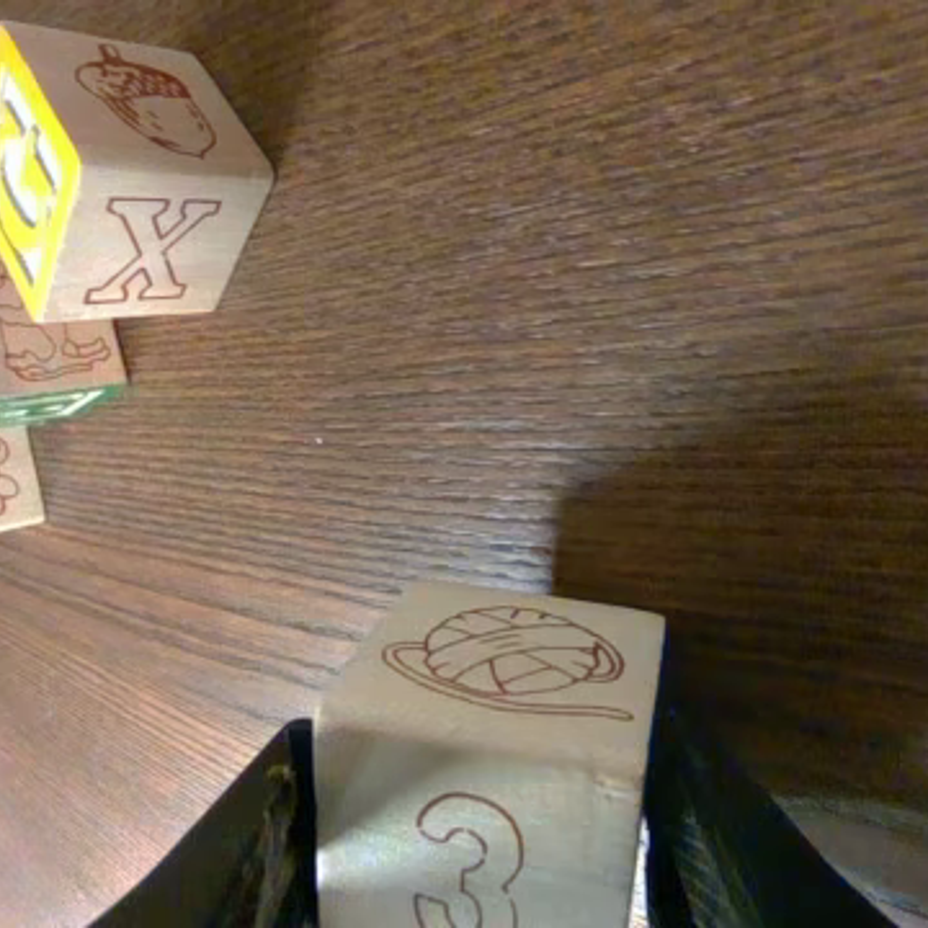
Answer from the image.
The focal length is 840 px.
[INFO] TCP lateral offset to the block at pixel (483, 723): Right: 0.2 centimetres
